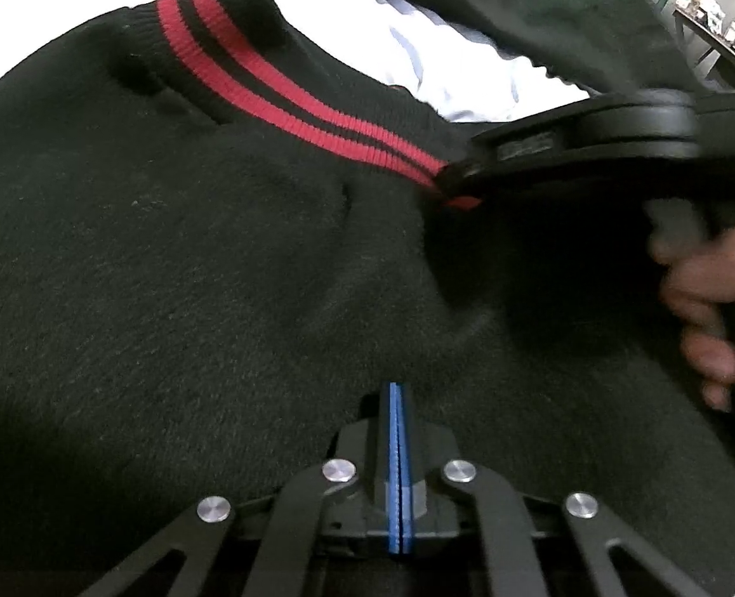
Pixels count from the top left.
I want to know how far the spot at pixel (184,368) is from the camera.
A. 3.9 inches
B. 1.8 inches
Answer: A. 3.9 inches
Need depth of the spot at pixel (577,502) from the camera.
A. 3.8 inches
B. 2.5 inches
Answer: B. 2.5 inches
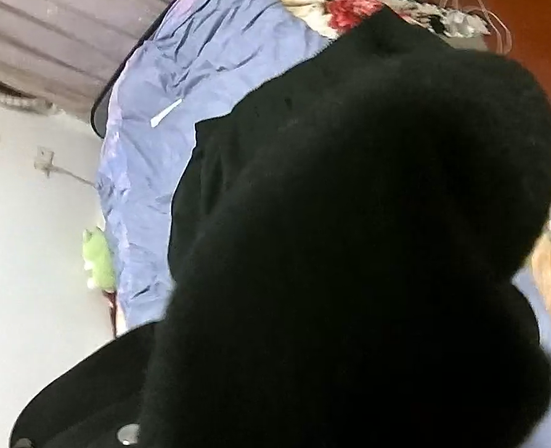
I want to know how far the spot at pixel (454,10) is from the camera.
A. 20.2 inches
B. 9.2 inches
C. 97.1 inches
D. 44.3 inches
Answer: D. 44.3 inches
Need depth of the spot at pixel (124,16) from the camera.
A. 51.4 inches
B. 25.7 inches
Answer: A. 51.4 inches
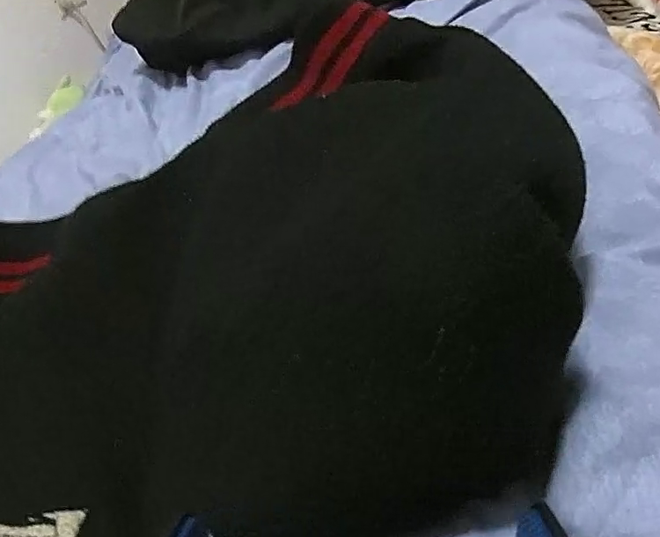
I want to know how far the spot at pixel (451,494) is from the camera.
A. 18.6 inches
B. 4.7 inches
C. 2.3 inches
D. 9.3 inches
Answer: B. 4.7 inches
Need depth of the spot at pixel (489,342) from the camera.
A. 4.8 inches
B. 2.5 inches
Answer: A. 4.8 inches
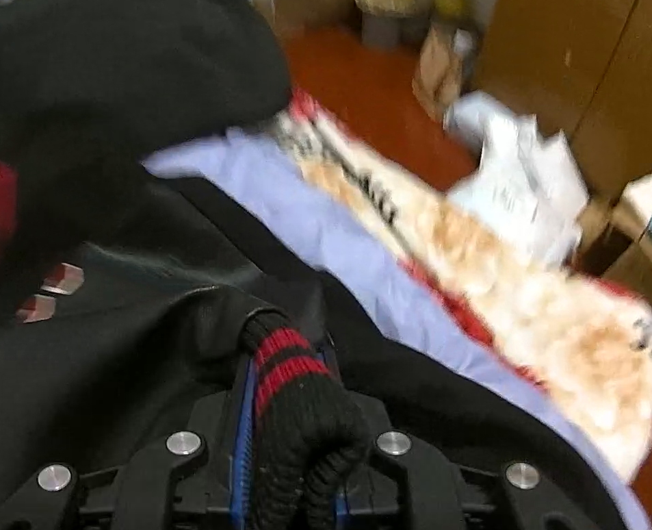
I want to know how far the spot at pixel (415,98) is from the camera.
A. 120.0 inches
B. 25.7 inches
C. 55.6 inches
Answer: C. 55.6 inches
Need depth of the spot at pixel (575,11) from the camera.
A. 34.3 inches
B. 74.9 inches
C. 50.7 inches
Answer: A. 34.3 inches
